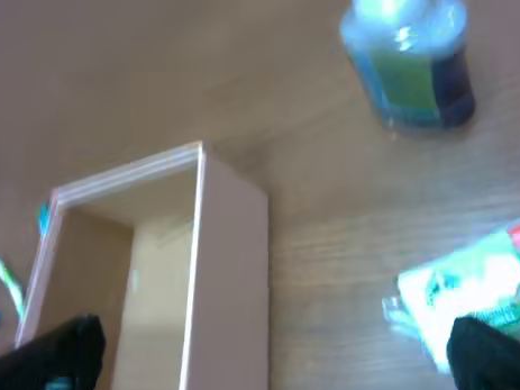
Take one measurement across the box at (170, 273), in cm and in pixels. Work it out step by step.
True span ≈ 21.5 cm
Edges: (33, 273), (267, 273)
Span in pixels = 267 - 33 = 234 px
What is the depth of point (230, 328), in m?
0.27
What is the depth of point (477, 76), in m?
0.29
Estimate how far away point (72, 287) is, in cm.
35.5
